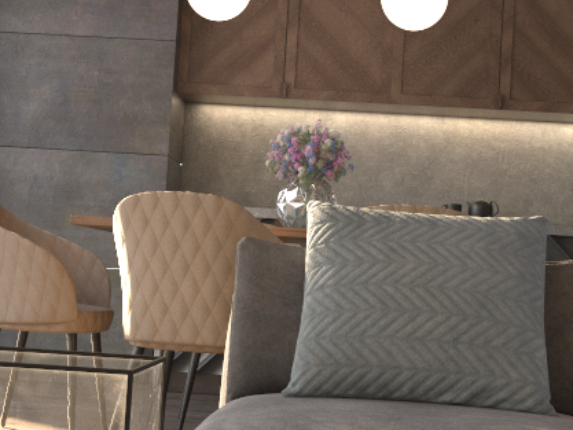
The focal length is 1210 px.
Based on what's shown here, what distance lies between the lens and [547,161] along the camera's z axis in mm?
6657

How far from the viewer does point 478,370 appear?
234 centimetres

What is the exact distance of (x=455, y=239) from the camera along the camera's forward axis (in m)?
2.52

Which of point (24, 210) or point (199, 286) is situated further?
point (24, 210)

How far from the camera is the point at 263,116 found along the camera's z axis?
6757 mm

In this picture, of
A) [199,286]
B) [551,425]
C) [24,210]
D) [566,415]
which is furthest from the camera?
[24,210]

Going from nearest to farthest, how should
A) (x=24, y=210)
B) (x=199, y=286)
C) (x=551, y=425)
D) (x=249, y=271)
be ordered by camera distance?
(x=551, y=425), (x=249, y=271), (x=199, y=286), (x=24, y=210)

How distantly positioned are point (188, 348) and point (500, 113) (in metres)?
3.41

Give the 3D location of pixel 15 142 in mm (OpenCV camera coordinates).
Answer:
(-1411, -380, 6329)

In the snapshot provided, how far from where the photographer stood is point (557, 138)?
666cm

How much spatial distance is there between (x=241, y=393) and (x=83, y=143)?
3884 mm

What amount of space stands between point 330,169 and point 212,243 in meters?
0.97

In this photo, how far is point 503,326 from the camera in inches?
93.9

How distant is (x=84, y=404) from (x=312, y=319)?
162cm

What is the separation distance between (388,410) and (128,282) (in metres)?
1.52

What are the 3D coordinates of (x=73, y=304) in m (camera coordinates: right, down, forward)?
(-0.71, 0.30, 4.05)

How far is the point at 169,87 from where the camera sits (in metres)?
6.30

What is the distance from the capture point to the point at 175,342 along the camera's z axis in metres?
3.50

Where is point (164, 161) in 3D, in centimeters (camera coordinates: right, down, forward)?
(-63, -28, 628)

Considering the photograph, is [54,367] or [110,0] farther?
[110,0]

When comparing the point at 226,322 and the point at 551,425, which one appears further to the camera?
the point at 226,322

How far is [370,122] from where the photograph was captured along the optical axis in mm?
6723

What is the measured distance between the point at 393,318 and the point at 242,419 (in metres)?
0.45
